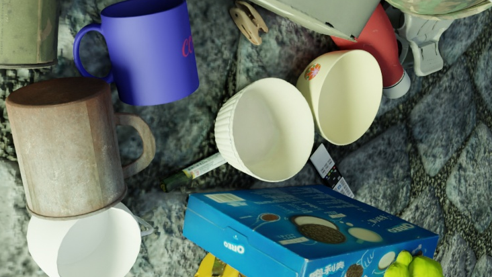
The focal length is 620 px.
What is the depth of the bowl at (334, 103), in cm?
77.1
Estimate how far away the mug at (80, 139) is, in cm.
55.4
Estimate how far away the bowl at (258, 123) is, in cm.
70.2
